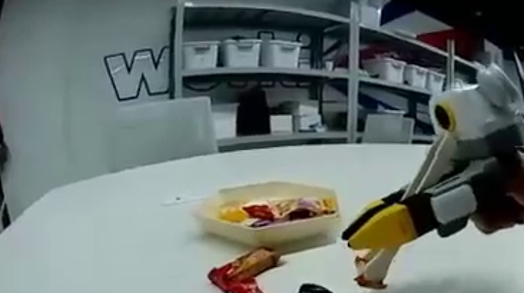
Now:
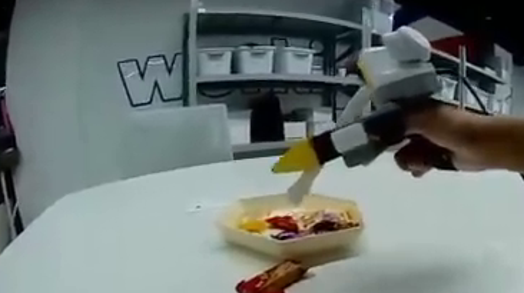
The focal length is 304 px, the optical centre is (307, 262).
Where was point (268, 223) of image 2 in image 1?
[245, 213]
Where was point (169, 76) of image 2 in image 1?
[156, 70]
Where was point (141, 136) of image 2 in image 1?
[125, 130]
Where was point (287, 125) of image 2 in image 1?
[273, 118]
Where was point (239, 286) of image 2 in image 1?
[211, 273]
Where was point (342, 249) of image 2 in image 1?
[316, 237]
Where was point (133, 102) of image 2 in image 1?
[120, 96]
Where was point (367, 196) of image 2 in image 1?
[347, 187]
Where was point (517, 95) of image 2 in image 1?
hidden
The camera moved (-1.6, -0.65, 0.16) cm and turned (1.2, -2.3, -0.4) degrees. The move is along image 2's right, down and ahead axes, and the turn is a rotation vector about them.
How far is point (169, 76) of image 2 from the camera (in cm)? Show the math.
Match in image 1: (156, 70)
Lens distortion: too large to triangulate
Estimated depth ≈ 202.9 cm
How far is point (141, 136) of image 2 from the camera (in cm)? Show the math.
Match in image 1: (125, 130)
Lens distortion: too large to triangulate
Estimated depth ≈ 97.7 cm
